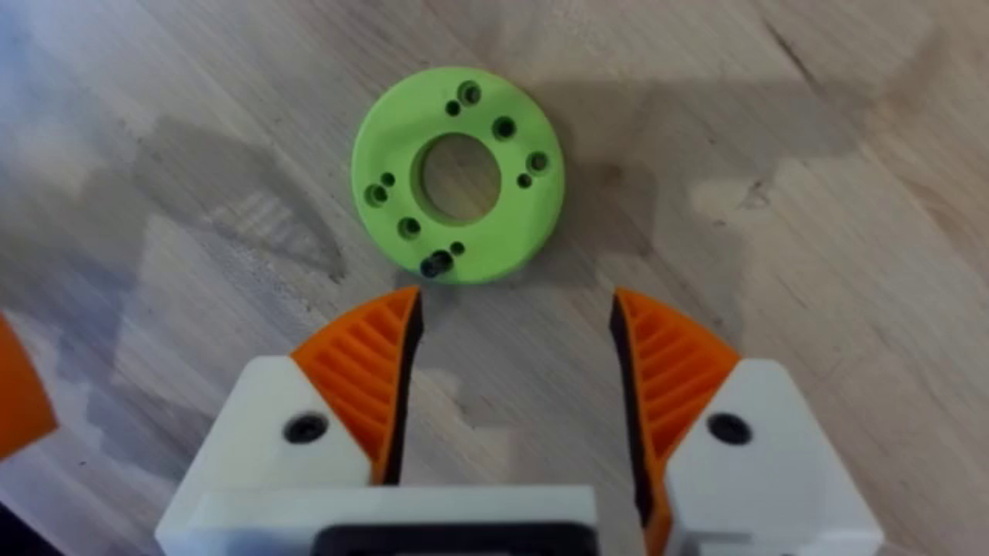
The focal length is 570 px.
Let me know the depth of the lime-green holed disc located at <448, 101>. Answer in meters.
about 0.225 m

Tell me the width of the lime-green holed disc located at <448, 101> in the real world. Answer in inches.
about 3.4 in

